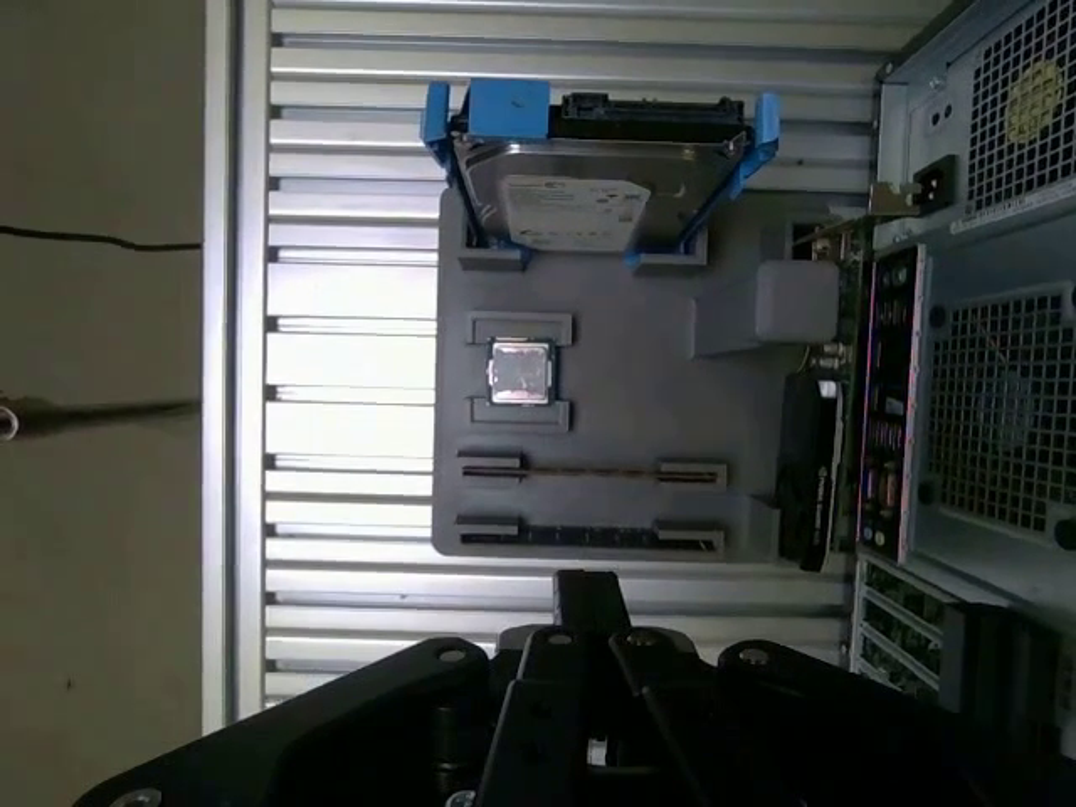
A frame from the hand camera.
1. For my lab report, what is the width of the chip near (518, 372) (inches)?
1.4 in.
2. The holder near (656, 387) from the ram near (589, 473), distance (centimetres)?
6.0 cm.
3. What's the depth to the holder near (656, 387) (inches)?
14.5 in.
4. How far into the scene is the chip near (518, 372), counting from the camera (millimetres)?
357 mm.
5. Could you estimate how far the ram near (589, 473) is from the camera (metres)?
0.368 m.
